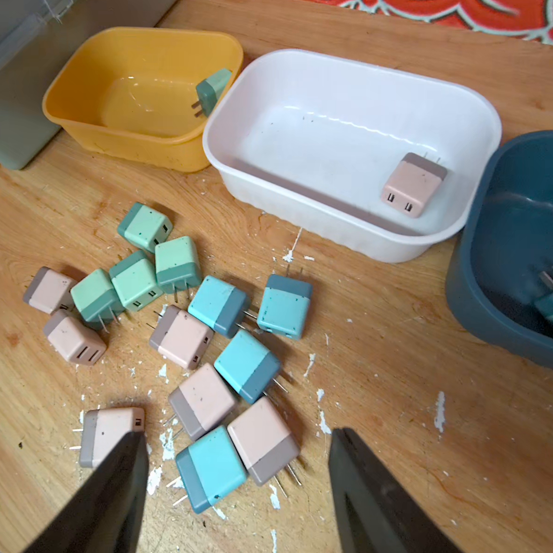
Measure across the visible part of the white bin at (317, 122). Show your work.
Actual size ≈ 16.5 cm
Edges: (311, 231), (381, 67)
Apparent size = √((381 − 311)² + (231 − 67)²) = 178 px
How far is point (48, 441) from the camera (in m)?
0.296
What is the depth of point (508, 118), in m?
0.332
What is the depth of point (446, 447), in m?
0.235
